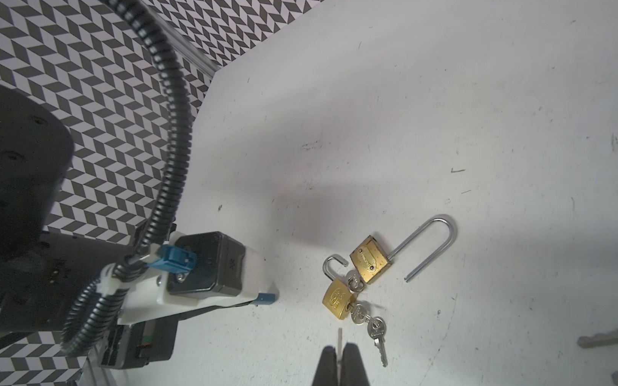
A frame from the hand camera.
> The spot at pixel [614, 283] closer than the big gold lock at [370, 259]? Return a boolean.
true
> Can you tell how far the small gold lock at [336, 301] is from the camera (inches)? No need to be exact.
About 8 in from the camera.
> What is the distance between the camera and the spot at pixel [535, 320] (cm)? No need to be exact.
It's about 12 cm away.
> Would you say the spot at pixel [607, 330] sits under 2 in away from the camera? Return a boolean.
false
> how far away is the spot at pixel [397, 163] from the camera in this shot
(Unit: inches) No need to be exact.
Roughly 9 in.
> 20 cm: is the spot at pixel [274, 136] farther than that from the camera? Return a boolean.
true
